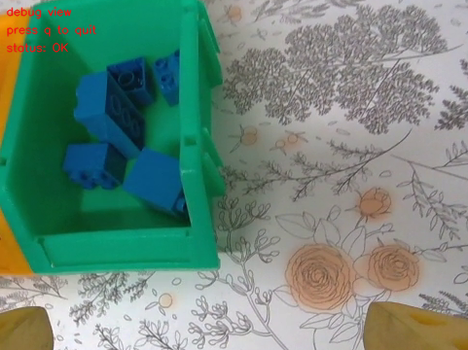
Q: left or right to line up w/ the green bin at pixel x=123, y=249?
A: left
